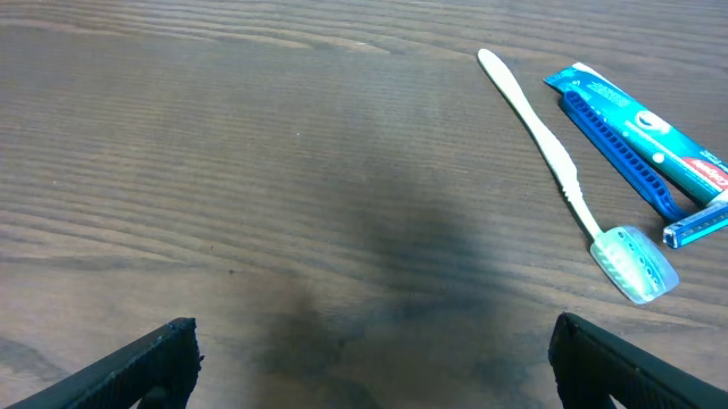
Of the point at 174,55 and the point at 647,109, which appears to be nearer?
the point at 647,109

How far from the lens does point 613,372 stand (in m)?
0.071

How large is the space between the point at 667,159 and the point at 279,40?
0.893 ft

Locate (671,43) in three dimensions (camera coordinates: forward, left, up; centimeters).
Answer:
(27.7, -23.1, 12.3)

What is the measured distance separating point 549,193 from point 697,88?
15.0 cm

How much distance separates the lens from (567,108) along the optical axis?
0.790 ft

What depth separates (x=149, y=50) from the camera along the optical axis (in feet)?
0.935

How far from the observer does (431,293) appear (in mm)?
186

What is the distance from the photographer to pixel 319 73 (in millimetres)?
268

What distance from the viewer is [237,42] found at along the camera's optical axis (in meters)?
0.287

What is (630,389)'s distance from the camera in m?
0.066

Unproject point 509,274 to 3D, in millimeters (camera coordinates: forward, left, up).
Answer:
(190, -73, -36)

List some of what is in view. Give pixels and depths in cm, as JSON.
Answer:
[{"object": "toothbrush", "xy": [556, 159], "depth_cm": 22.1}]

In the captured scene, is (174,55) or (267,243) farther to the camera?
(174,55)

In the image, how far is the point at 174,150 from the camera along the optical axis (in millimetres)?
235

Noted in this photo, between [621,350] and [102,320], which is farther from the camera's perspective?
[102,320]

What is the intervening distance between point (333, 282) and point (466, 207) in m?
0.086

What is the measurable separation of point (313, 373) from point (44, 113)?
25.9cm
